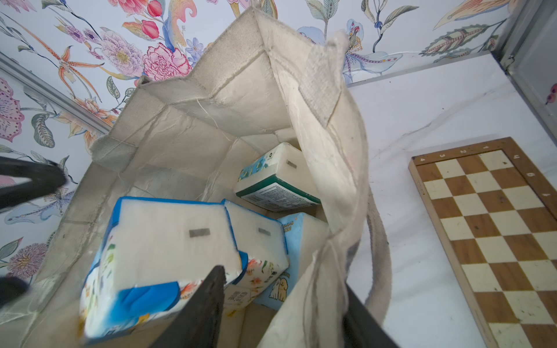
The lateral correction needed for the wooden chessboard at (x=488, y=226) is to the right.
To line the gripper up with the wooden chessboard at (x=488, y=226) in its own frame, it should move 26.3 centimeters right and 7.9 centimeters down.
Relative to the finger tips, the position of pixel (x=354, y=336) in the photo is lower.
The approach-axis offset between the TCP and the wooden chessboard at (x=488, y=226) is 12.2 centimeters.
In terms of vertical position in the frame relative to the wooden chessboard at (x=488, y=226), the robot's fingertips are further down.
